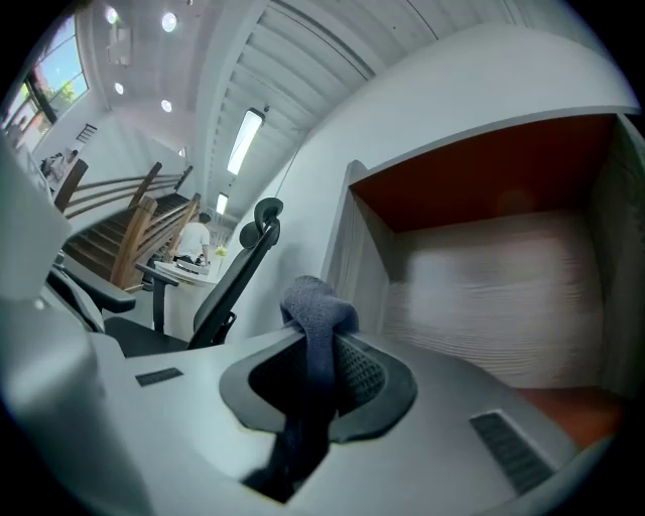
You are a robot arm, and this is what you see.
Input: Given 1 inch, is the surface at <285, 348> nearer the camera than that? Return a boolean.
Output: false
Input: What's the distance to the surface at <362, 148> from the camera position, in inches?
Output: ~18.4 inches
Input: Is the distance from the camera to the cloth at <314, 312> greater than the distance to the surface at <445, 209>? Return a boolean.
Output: false
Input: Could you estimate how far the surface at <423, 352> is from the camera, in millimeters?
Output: ~60 millimeters
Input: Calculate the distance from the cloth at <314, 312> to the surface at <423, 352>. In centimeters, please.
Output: ~6.7 centimeters
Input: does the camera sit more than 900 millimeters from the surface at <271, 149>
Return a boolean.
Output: true
